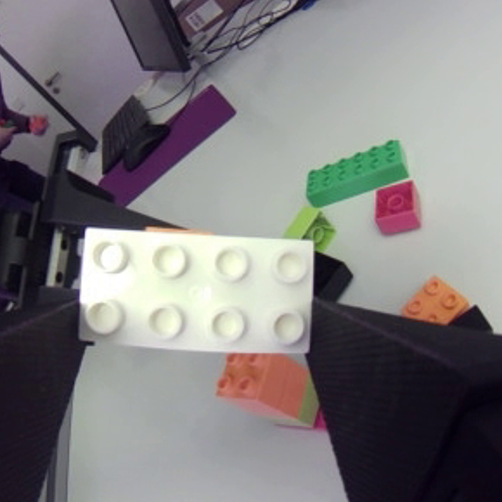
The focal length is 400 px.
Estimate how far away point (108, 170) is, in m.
0.931
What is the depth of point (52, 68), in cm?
245.1
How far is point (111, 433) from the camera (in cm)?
32.6
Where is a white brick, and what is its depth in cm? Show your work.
Location: (198, 289)
Opposite edges: (81, 284), (312, 299)
Size in the image = √((312 - 81)² + (299 - 284)²) = 231 px
Real size ≈ 7.0 cm
Depth = focal length · real size / size in the image = 400 · 7.0 / 231 = 12.1 cm
